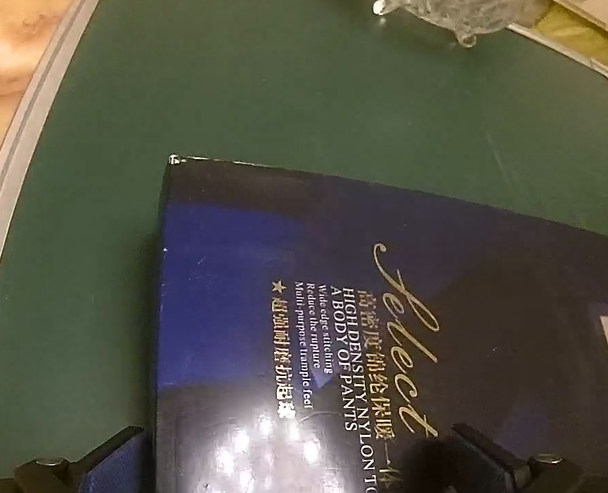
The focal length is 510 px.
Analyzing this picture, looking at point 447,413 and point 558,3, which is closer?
point 447,413

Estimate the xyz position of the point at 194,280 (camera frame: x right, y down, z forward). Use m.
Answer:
(-0.033, 0.010, 0.152)

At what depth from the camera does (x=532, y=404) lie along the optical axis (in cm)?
16.5

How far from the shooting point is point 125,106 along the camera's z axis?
0.25m

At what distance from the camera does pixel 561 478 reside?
80 millimetres

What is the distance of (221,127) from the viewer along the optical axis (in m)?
0.26

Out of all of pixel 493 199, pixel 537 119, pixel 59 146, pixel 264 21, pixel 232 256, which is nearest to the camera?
pixel 232 256

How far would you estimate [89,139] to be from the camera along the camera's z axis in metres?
0.23

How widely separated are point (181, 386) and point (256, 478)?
0.106 ft

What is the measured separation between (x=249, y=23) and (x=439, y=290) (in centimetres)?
24.5

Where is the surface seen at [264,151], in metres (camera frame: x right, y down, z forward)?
(-0.020, -0.050, 0.264)

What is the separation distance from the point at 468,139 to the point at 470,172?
0.112ft

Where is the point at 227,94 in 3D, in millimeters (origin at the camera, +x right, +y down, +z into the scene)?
(-43, -88, 282)

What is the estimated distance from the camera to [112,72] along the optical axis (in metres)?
0.27

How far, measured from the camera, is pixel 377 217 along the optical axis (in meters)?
0.19

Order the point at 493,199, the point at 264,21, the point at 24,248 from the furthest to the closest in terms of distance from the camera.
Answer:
the point at 264,21, the point at 493,199, the point at 24,248

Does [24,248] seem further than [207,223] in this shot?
Yes

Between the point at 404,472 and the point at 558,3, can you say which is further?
the point at 558,3

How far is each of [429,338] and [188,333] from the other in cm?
7.9

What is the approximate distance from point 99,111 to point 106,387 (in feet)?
0.48

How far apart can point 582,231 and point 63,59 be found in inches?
11.67

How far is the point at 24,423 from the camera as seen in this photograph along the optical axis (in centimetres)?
15.5

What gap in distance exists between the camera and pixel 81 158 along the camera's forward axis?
22.7cm
